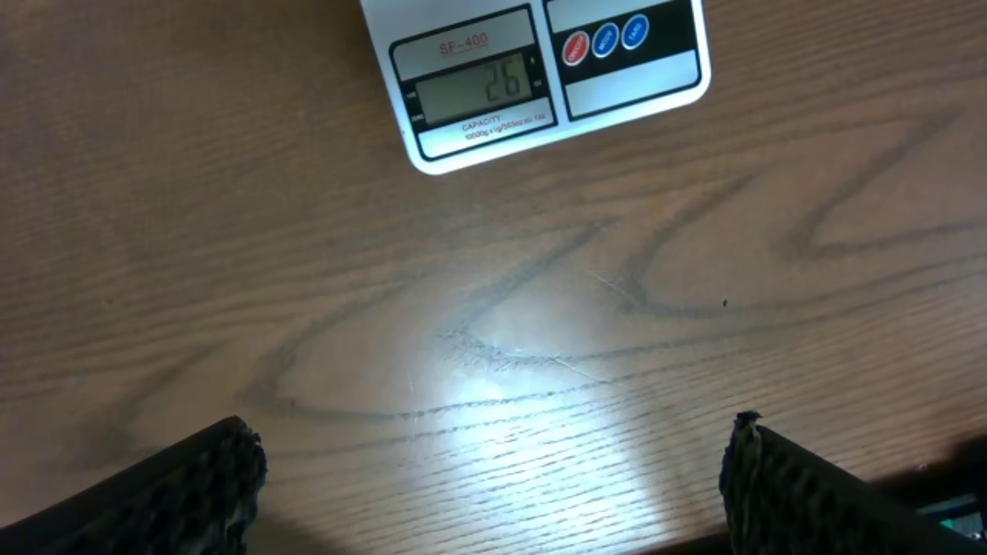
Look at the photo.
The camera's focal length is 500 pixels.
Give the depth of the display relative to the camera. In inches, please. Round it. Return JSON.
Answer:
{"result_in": 9}
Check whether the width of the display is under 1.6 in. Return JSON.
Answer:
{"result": true}
